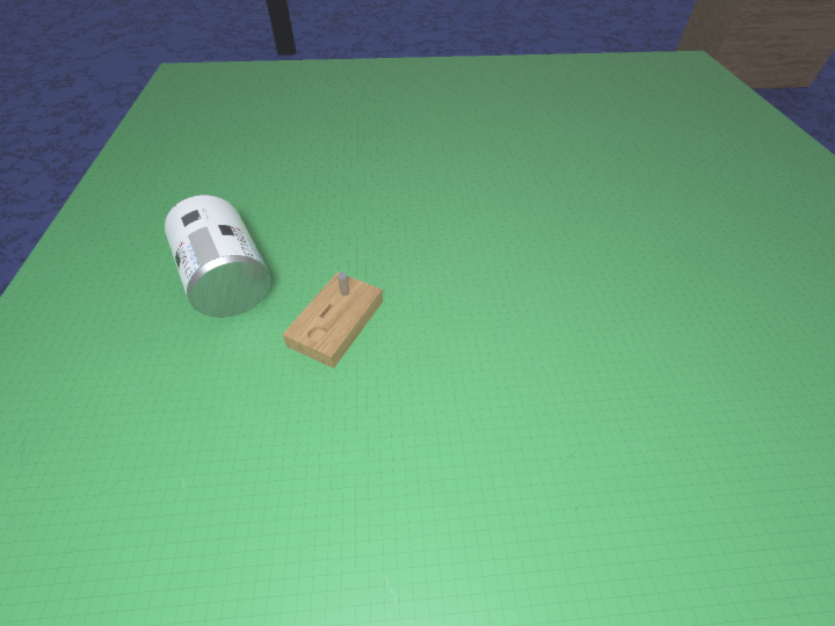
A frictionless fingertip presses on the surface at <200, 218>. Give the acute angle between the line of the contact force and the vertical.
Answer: 0 deg
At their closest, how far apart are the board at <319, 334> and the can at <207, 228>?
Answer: 4.4 centimetres
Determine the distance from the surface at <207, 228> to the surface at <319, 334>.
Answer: 14.2 centimetres
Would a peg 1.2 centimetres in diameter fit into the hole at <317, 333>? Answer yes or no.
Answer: Yes
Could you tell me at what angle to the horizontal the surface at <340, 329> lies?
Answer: 1 deg
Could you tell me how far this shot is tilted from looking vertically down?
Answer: 40 deg
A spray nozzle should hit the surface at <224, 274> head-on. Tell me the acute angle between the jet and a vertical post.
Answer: 90 deg
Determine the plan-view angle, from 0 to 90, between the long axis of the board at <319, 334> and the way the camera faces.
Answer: 26 deg
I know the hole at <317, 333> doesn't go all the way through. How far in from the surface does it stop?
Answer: 0.5 centimetres
